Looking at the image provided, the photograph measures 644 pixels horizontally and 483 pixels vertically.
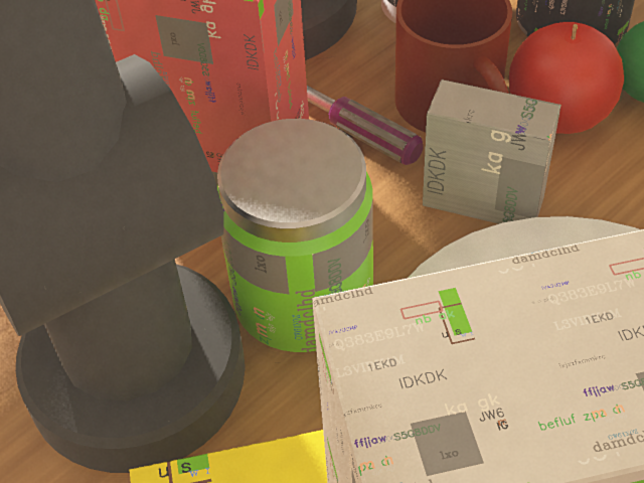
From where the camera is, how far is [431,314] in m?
0.245

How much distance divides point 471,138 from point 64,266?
10.52 inches

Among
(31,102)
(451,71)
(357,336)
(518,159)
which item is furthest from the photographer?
(451,71)

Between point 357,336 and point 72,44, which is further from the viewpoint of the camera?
point 72,44

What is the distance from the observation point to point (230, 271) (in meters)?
0.573

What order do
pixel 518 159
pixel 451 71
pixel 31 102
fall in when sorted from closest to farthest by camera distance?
pixel 31 102
pixel 518 159
pixel 451 71

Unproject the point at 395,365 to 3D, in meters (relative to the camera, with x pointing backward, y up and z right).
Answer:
(-0.237, -0.028, 0.017)

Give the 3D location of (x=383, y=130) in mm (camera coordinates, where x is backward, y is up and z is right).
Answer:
(-683, 72, 40)

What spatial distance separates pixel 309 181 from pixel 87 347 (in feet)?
0.448

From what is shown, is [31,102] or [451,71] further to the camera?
[451,71]

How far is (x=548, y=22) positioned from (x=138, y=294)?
0.385m

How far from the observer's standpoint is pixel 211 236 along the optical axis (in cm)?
47.8

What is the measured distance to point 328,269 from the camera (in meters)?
0.542

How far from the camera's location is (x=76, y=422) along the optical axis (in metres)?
0.541

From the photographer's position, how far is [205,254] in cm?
65.1

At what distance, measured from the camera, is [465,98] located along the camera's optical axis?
610mm

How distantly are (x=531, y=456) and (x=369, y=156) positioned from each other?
0.487 m

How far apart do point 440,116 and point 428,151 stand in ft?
0.103

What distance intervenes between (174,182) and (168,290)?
0.085 meters

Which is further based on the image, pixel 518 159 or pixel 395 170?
pixel 395 170

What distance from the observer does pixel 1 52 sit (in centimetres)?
39.1

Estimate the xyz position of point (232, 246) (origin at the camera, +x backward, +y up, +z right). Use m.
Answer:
(-0.545, -0.002, -0.046)

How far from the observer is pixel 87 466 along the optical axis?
0.557 m
